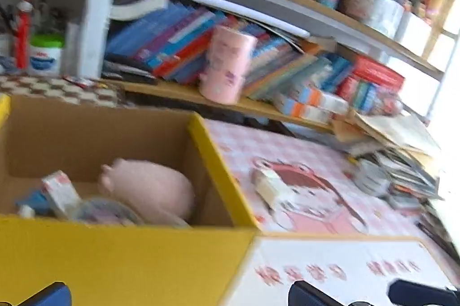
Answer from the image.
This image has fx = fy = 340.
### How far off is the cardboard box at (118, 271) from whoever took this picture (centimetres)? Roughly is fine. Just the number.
24

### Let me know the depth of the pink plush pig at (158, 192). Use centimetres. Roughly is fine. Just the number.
34

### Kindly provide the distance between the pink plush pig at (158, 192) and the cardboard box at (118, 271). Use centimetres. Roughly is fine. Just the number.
12

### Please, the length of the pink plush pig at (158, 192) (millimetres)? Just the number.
107

